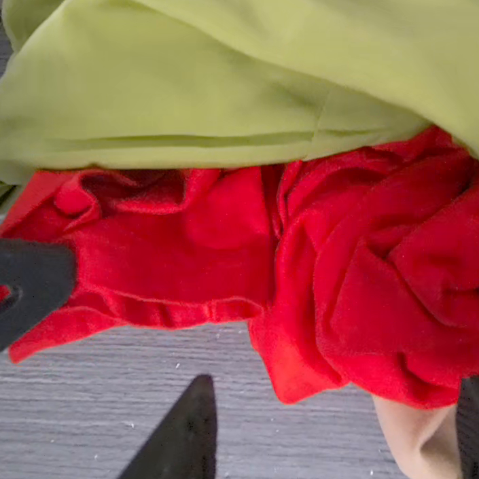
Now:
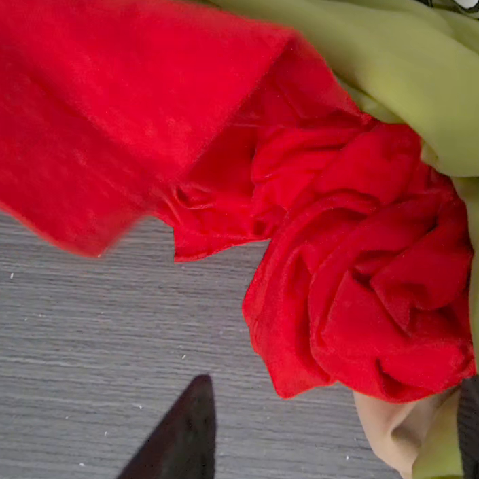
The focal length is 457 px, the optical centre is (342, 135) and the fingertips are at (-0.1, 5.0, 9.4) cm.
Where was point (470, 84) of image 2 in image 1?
out of view
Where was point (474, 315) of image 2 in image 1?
out of view
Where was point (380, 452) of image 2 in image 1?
[407, 467]
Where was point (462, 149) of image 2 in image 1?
out of view
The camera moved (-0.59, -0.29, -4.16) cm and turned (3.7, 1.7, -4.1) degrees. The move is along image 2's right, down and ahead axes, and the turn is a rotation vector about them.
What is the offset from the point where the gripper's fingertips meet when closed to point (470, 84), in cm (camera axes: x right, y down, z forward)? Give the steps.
In image 1: out of view, so can't triangulate
Depth ≈ 16.4 cm
Right of the camera = (x - centre x) × depth / focal length = (470 - 342) × 16.4 / 457 = 4.6 cm
Down from the camera = (y - centre y) × depth / focal length = (84 - 135) × 16.4 / 457 = -1.8 cm
Offset = (right, down, depth) - fingertips = (4.6, -1.8, 16.4) - (-0.1, 5.0, 9.4) = (4.7, -6.8, 7.0) cm
Would the fingertips close on that exact spot? no
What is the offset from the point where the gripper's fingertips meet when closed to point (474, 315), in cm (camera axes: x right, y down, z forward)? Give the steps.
In image 1: out of view, so can't triangulate
Depth ≈ 14.7 cm
Right of the camera ≈ 4.3 cm
Down from the camera ≈ 5.4 cm
Offset = (right, down, depth) - fingertips = (4.3, 5.4, 14.7) - (-0.1, 5.0, 9.4) = (4.4, 0.4, 5.3) cm
Would the fingertips close on that exact spot? no
